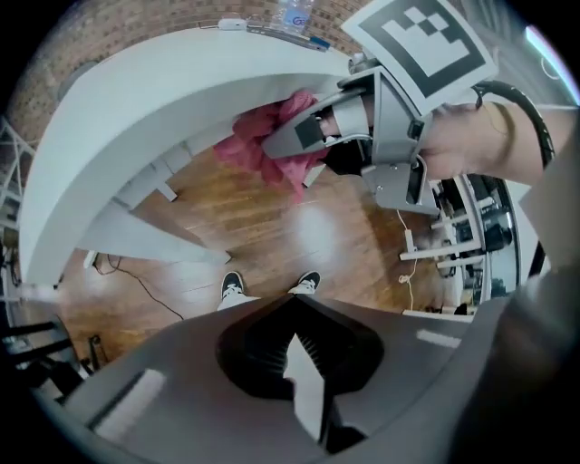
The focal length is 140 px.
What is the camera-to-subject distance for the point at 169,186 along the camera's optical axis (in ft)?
2.214

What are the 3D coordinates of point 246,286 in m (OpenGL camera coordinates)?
(-0.244, -0.311, -0.686)

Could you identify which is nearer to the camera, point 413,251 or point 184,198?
point 184,198

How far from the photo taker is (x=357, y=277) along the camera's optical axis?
888 millimetres

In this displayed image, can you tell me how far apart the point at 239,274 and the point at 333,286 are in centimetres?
58.1

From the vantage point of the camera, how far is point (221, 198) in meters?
0.757

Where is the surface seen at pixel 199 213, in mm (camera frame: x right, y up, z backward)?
(-535, 92, -702)

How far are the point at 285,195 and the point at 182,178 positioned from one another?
2.266 feet

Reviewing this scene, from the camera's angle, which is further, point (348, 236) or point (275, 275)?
point (348, 236)

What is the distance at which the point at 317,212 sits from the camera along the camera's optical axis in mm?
919

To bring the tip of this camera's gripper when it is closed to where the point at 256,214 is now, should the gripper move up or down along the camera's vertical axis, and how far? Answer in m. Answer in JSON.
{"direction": "up", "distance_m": 0.143}

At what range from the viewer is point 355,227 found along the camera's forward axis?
0.984 metres

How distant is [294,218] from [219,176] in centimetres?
55.3

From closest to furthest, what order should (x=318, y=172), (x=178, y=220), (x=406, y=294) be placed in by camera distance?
(x=178, y=220) → (x=318, y=172) → (x=406, y=294)

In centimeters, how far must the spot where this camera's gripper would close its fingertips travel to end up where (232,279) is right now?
64.0

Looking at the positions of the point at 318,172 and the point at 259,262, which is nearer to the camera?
the point at 259,262

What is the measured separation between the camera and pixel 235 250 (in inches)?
28.12

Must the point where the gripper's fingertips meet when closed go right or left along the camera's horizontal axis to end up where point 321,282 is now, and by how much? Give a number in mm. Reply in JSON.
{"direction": "right", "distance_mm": 171}

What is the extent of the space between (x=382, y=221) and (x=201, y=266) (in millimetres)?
1403

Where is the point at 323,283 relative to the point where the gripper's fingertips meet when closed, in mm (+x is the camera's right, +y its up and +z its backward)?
(183, -283, -699)

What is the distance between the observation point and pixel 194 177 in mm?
734

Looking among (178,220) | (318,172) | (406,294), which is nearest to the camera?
(178,220)

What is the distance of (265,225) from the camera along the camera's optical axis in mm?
796

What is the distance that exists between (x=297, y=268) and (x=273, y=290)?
18.8cm

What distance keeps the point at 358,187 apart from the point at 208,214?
1166 mm

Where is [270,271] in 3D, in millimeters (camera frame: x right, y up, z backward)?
(-122, -236, -742)

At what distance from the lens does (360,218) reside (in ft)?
3.353
